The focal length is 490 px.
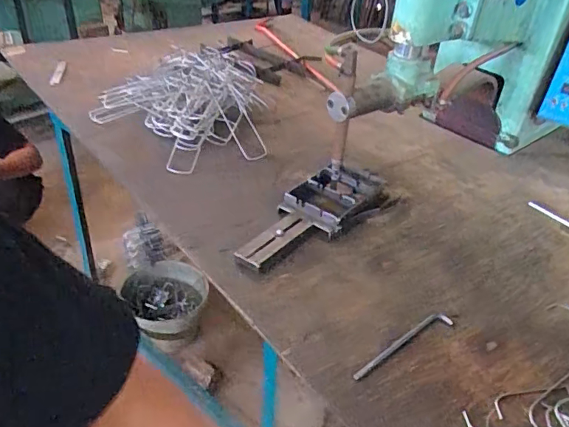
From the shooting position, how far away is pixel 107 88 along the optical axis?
1491 millimetres

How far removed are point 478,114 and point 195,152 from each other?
0.757 meters

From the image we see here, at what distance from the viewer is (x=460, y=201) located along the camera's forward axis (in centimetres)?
110.6

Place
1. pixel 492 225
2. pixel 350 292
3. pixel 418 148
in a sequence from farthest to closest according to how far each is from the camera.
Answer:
pixel 418 148
pixel 492 225
pixel 350 292

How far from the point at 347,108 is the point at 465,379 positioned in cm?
55.2

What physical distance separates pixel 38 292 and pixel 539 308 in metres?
0.795

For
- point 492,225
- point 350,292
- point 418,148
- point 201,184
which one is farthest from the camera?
point 418,148

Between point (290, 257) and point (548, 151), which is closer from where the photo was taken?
point (290, 257)

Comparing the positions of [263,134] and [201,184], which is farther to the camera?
[263,134]

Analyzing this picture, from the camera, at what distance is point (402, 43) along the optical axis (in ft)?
3.267

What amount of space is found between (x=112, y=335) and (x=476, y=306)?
674mm

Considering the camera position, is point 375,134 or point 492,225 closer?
point 492,225

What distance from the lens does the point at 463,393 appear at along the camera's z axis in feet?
2.296

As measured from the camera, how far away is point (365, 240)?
983mm

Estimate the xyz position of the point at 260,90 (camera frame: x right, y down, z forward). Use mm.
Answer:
(-66, -335, 1352)

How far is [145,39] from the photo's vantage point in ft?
6.100

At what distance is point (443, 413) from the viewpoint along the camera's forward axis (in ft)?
2.209

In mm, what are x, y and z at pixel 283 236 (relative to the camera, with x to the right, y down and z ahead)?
(-1, 43, 955)

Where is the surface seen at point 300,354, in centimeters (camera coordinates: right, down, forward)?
(2.6, 22.0, 77.2)

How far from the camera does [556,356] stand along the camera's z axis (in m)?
0.752

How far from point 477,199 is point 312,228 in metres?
0.413

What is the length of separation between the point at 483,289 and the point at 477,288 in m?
0.010

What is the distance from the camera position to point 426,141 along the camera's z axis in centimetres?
132.6
